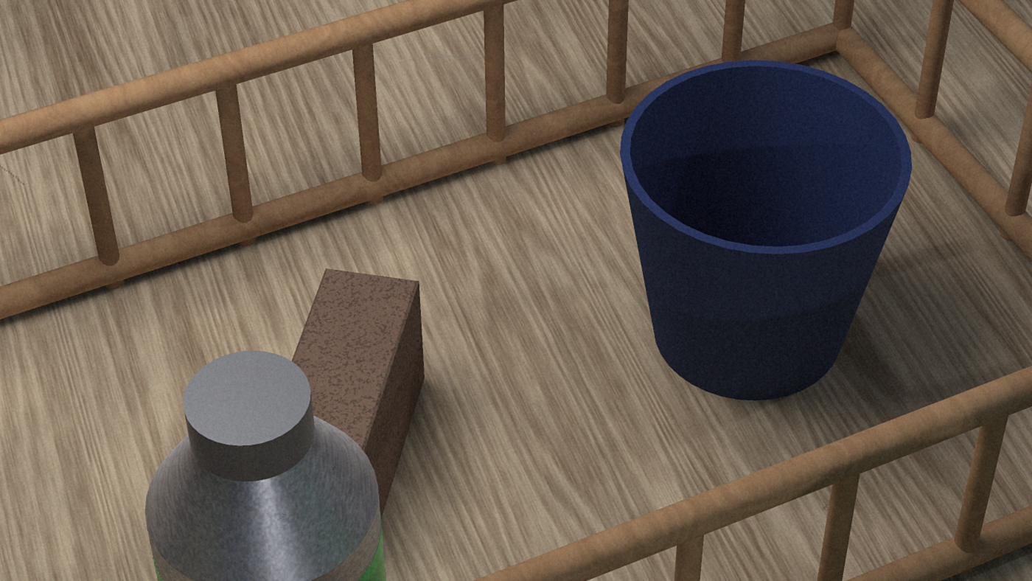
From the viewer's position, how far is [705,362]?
654 millimetres

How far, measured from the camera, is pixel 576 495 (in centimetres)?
63.8

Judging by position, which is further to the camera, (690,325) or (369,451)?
(690,325)

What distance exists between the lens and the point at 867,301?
27.32 inches

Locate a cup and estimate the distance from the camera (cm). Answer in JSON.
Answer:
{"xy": [761, 189], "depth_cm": 68.5}

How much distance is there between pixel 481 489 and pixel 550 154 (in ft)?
0.502

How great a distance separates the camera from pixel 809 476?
1.782ft

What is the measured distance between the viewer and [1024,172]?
691 millimetres

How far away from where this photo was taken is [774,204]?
687 millimetres

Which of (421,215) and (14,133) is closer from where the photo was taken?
(14,133)

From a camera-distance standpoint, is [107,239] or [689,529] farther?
[107,239]

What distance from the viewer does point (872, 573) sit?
0.603 m

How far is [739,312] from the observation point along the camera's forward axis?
2.053 ft

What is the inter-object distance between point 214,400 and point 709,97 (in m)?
0.226

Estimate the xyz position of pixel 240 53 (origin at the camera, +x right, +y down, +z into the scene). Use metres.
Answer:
(-0.086, -0.074, 0.663)

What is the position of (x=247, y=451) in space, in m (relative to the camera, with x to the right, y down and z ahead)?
(-0.062, 0.037, 0.492)

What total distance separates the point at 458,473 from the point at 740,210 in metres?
0.130

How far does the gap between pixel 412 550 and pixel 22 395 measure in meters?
0.139
